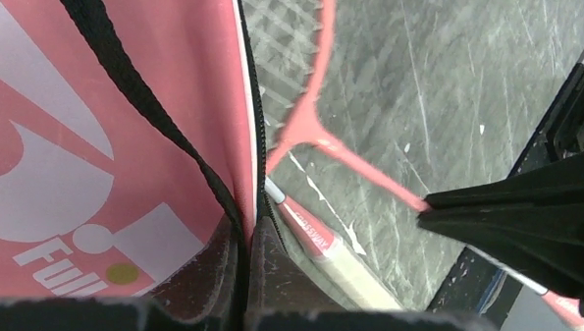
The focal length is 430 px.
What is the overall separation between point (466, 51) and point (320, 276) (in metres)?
0.233

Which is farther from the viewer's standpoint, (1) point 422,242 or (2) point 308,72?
(1) point 422,242

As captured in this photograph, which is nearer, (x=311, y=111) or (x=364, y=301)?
(x=311, y=111)

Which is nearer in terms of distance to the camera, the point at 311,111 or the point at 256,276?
the point at 256,276

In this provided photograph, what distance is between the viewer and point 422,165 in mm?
354

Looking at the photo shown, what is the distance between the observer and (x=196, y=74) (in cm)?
13.3

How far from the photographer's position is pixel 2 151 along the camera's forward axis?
164mm

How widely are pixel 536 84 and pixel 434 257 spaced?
0.223m

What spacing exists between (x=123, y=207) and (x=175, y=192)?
0.96 inches

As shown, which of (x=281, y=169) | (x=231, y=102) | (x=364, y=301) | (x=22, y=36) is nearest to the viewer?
(x=231, y=102)

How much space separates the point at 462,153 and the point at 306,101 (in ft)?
0.606

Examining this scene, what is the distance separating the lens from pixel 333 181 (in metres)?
0.296

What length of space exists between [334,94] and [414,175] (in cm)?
11.0

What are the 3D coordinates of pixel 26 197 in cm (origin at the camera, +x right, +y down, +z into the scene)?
(-11.1, 1.4, 17.1)

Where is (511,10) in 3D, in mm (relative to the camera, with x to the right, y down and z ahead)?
(207, -146, 410)

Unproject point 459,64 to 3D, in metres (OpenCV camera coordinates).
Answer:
(0.142, -0.086, 0.369)

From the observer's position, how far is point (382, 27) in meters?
0.308

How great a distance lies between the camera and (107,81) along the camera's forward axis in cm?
17.0

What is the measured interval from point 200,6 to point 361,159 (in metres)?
0.203

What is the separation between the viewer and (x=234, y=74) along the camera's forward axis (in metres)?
0.123

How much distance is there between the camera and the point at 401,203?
13.51 inches

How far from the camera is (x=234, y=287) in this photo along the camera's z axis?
0.088 meters

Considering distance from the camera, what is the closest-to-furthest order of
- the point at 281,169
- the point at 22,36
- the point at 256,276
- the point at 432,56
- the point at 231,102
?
the point at 256,276 < the point at 231,102 < the point at 22,36 < the point at 281,169 < the point at 432,56
